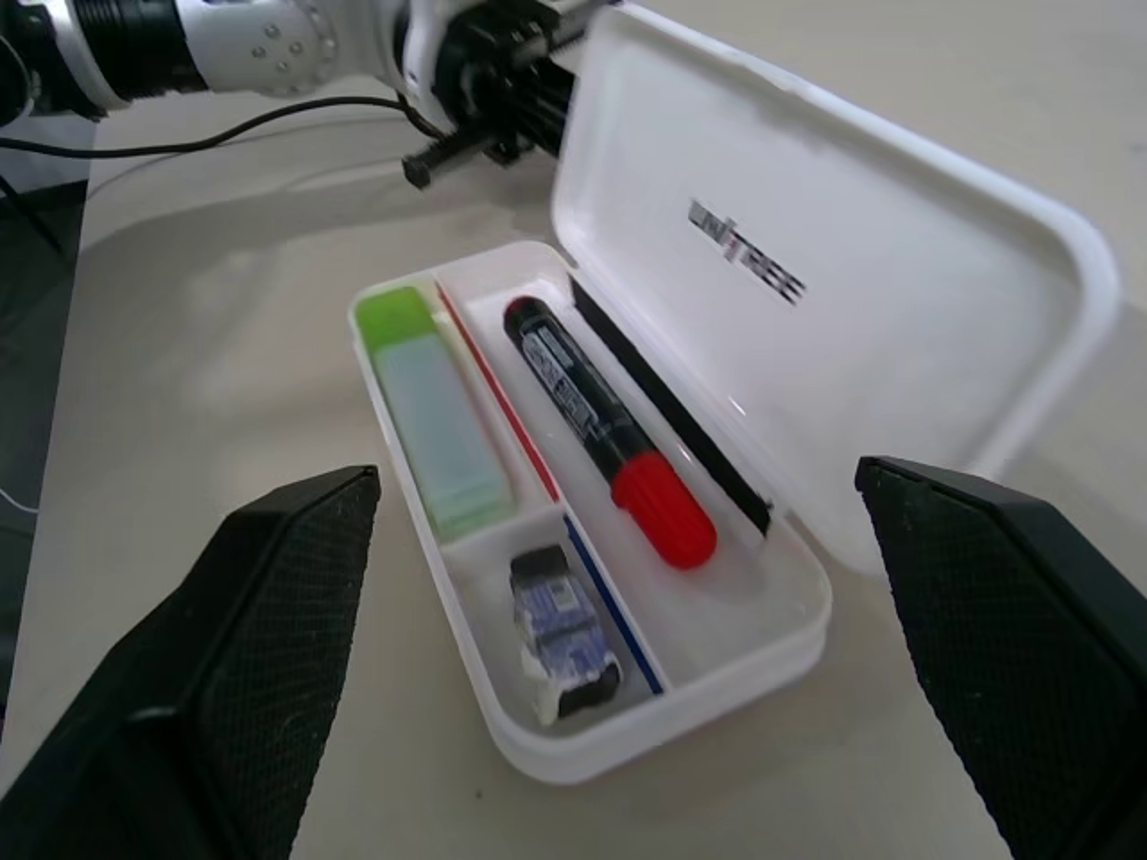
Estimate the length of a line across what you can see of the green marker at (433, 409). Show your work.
Real size ≈ 2.7 cm
Edges: (397, 424), (468, 395)
Apparent size = sqrt((468 - 397)^2 + (424 - 395)^2) = 77 px
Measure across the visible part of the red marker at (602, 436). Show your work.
Real size ≈ 1.9 cm
Edges: (586, 449), (632, 414)
Apparent size = sqrt((632 - 586)^2 + (449 - 414)^2) = 58 px
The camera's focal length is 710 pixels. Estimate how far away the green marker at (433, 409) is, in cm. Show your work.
Distance = focal length * real size / apparent size = 710 * 2.7 / 77 = 24.9 cm
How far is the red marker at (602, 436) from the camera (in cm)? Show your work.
Distance = focal length * real size / apparent size = 710 * 1.9 / 58 = 23.3 cm
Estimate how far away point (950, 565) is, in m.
0.08
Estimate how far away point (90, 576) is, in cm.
22.3
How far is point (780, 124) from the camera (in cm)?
19.6
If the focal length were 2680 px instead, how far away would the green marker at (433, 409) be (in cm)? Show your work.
Distance = focal length * real size / apparent size = 2680 * 2.7 / 77 = 94.0 cm
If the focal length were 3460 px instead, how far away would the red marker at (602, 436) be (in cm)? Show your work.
Distance = focal length * real size / apparent size = 3460 * 1.9 / 58 = 113.3 cm
